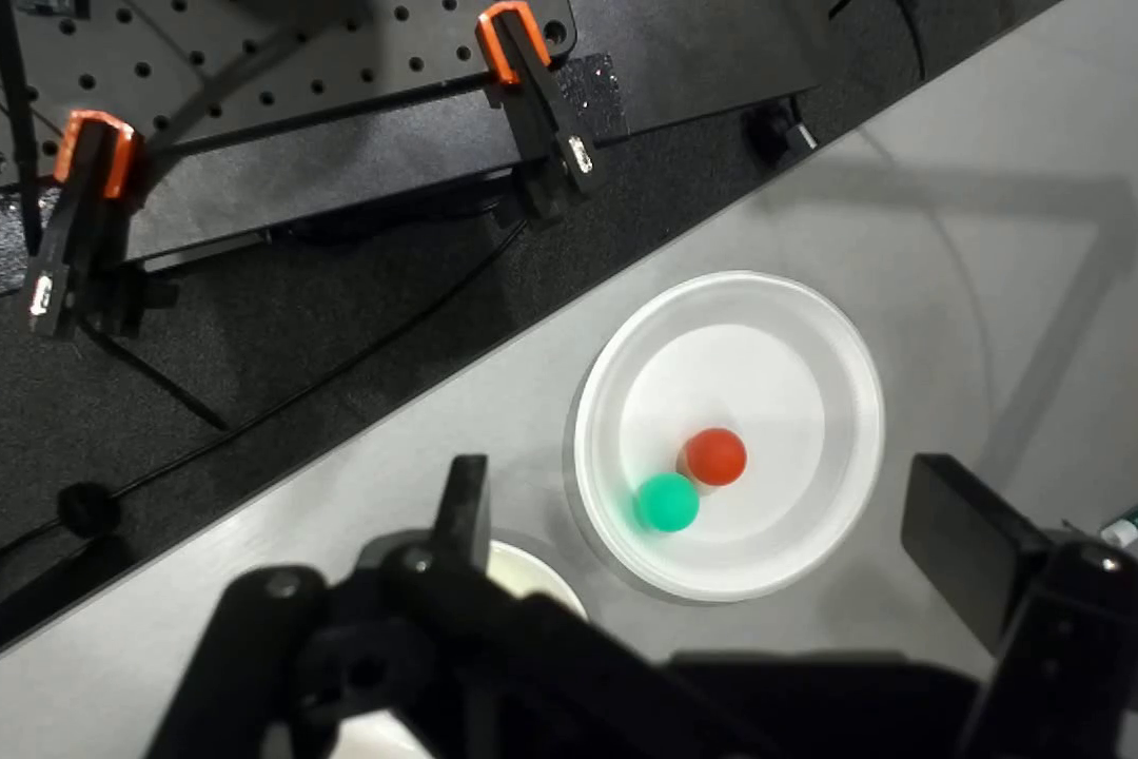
What's the minimum gripper opening that fits around the white bowl at pixel (736, 354)?
[1] 21.7 cm [2] 33.3 cm
1

How wide does the hand have to open to take the green ball at pixel (665, 499)?
[1] 8.4 cm [2] 3.9 cm [3] 1.8 cm [4] 18.0 cm
2

How far should the jaws open to grab the red ball at pixel (712, 451)?
[1] 7.6 cm [2] 4.0 cm [3] 2.1 cm [4] 1.1 cm
2

